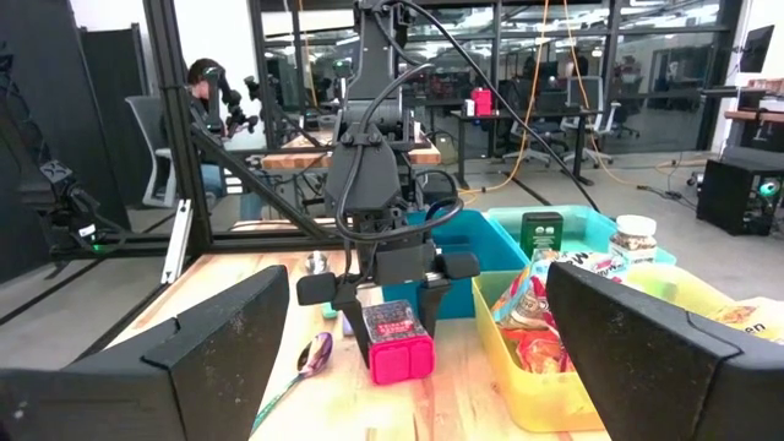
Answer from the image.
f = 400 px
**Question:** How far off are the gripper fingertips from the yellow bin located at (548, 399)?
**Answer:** 10.9 in

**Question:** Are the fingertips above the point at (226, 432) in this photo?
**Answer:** yes

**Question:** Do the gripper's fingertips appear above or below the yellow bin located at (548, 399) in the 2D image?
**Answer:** above

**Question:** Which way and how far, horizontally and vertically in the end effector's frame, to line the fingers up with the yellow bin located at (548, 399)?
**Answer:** right by 4.7 in, then down by 7.8 in

